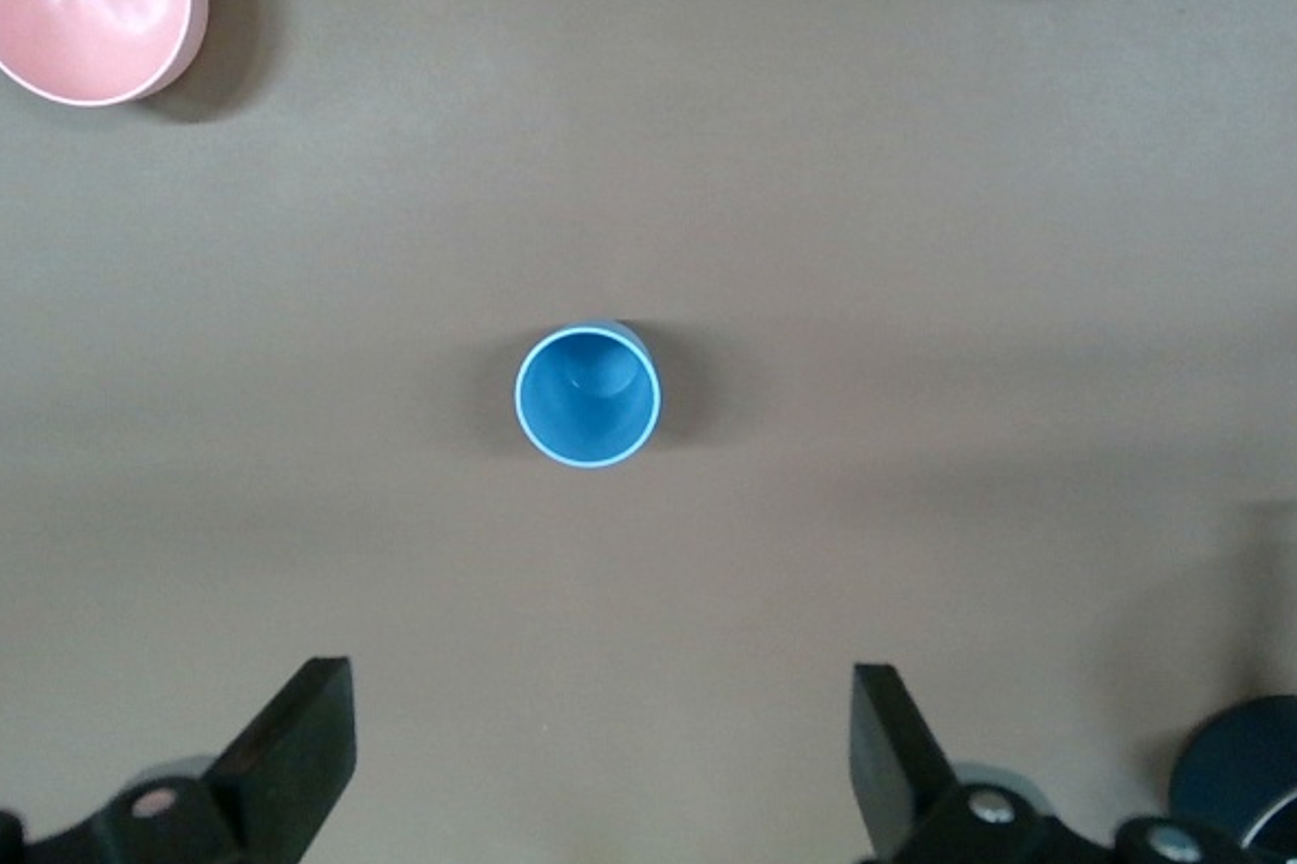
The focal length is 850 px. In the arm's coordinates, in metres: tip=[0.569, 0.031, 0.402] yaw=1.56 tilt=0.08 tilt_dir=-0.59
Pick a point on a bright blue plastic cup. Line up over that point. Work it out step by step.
Bright blue plastic cup: at (589, 383)
Going straight down, the gripper lands at: (671, 353)
Error right in the image ≈ -0.054 m
Error up in the image ≈ -0.019 m
Image right, in the arm's axes = (cos(yaw), sin(yaw)) = (cos(1.56), sin(1.56)) = (0.011, 1.000)
Image up, in the arm's axes = (-sin(yaw), cos(yaw)) = (-1.000, 0.011)
Move = error right * image right + error up * image up = -0.054 * (0.011, 1.000) + (-0.019) * (-1.000, 0.011) = (0.018, -0.054) m
New position = tip + move = (0.569, 0.031) + (0.018, -0.054) = (0.587, -0.023) m
Distance to move = sqrt(0.018^2 + (-0.054)^2) = 0.057 m
Lined up before moving (within 0.02 m)? 0.057 >= 0.02, so no
